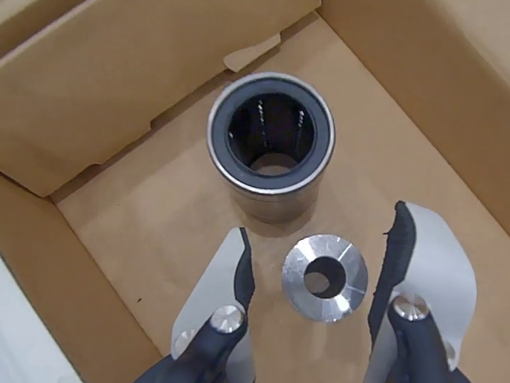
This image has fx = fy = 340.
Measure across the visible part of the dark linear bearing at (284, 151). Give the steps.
Actual size ~ 4.9 cm
Edge pixels: (208, 122), (326, 167)
Size in pixels = sqrt((326 - 208)**2 + (167 - 122)**2) = 126 px
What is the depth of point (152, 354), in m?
0.18
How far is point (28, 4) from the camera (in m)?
0.14
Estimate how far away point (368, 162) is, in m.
0.20
